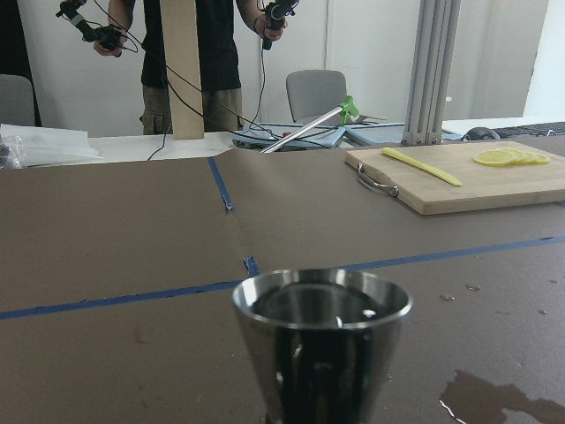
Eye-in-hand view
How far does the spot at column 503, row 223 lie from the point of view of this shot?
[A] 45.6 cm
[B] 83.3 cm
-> [A]
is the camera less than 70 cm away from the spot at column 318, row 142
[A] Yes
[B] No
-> [B]
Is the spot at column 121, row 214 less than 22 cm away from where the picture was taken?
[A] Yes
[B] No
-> [B]
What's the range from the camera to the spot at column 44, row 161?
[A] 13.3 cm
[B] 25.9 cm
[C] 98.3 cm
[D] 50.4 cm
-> [C]
